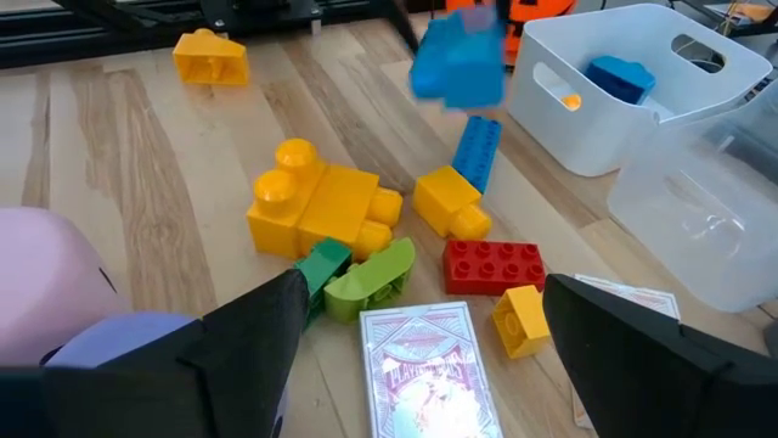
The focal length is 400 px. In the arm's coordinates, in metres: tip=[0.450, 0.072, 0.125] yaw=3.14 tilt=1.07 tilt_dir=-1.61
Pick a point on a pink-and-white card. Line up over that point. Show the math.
Pink-and-white card: pixel (426, 366)
Where the gripper would land: (394, 412)
Offset right in the picture ~ 0.017 m
Offset up in the picture ~ 0.023 m
Picture right, in the arm's axes = (cos(yaw), sin(yaw)) = (cos(3.14), sin(3.14)) = (-1.000, 0.002)
Picture up, in the arm's axes = (-sin(yaw), cos(yaw)) = (-0.002, -1.000)
Move = offset right * picture right + offset up * picture up = 0.017 * (-1.000, 0.002) + 0.023 * (-0.002, -1.000) = (-0.017, -0.023) m
New position = tip + move = (0.450, 0.072) + (-0.017, -0.023) = (0.433, 0.049) m
Distance to move = sqrt((-0.017)**2 + (-0.023)**2) = 0.029 m
Already lined up (within 0.02 m)? 0.029 >= 0.02, so no
